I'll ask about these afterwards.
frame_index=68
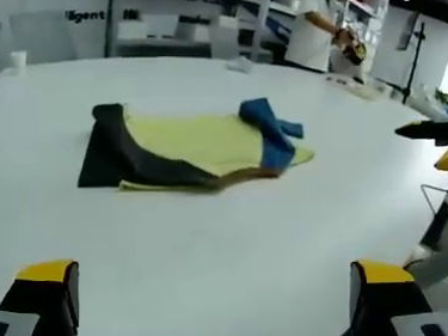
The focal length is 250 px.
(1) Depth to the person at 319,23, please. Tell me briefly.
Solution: Roughly 136.1 centimeters.
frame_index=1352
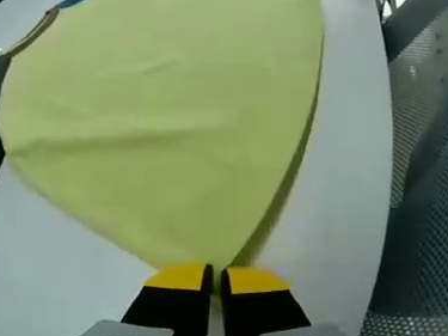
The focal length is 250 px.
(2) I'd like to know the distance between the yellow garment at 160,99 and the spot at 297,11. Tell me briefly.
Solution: approx 18.5 centimeters
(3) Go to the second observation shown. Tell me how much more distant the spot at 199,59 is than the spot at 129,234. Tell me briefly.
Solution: Estimated 6.2 centimeters.
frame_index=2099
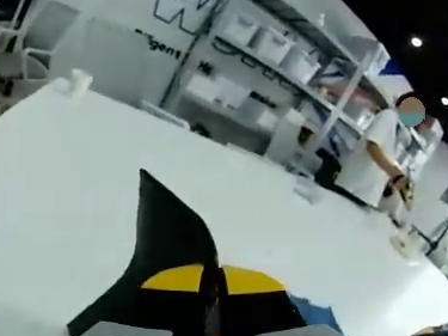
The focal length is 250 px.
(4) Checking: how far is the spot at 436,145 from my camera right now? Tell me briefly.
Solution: 386.5 centimeters from the camera.
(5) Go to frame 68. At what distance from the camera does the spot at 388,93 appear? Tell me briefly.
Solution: Maybe 160.3 centimeters.
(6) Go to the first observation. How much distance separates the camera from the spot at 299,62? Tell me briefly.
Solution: I'd say 159.9 centimeters.
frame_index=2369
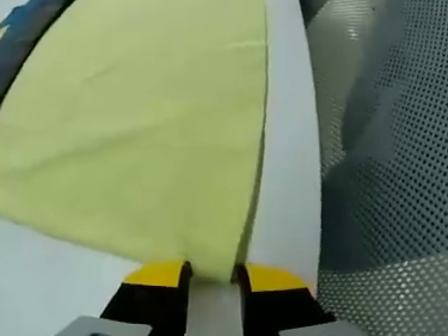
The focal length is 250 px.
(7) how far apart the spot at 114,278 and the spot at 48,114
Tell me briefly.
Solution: I get 13.9 centimeters.
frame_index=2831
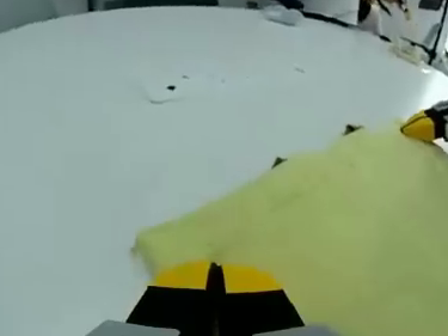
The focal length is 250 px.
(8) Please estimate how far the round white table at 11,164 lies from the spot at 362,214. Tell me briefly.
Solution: Just about 27.0 centimeters.
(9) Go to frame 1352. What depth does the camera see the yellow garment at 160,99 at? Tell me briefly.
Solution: Roughly 18.0 centimeters.
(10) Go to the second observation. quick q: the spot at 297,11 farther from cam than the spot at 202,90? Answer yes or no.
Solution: yes
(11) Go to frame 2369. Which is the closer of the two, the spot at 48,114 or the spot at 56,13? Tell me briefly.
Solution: The spot at 48,114, by the look of it.
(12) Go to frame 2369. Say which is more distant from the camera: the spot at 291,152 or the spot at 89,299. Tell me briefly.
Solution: The more distant is the spot at 291,152.
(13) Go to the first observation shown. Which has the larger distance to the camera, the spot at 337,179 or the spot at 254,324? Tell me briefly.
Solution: I think the spot at 337,179.
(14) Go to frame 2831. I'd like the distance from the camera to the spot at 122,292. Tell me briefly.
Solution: 10.8 centimeters.
